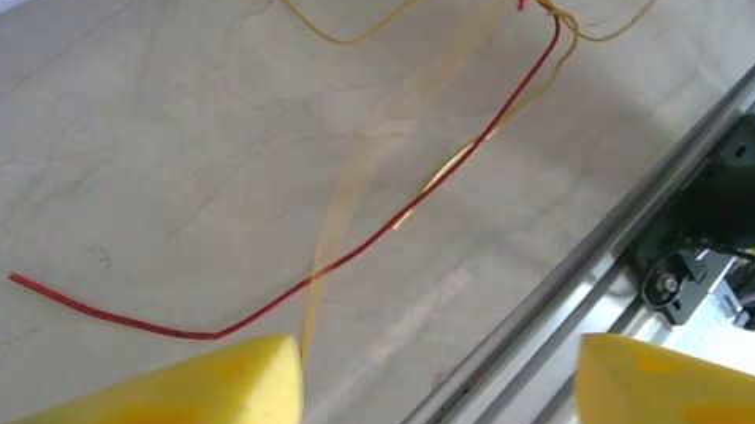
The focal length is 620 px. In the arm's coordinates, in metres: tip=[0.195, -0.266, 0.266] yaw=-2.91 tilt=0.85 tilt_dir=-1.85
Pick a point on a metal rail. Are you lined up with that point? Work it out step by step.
Metal rail: pixel (580, 280)
Spot straight below the gripper: (188, 321)
Error right in the picture ≈ 0.247 m
Error up in the picture ≈ 0.021 m
Picture right, in the arm's axes = (cos(yaw), sin(yaw)) = (cos(-2.91), sin(-2.91)) = (-0.973, -0.230)
Picture up, in the arm's axes = (-sin(yaw), cos(yaw)) = (0.230, -0.973)
Move = error right × picture right + error up × picture up = 0.247 × (-0.973, -0.230) + 0.021 × (0.230, -0.973) = (-0.236, -0.077) m
Goal = tip + move = (0.195, -0.266) + (-0.236, -0.077) = (-0.041, -0.343) m
Distance to move = √((-0.236)² + (-0.077)²) = 0.248 m
Lined up (within 0.02 m)? 0.248 ≥ 0.02, so no
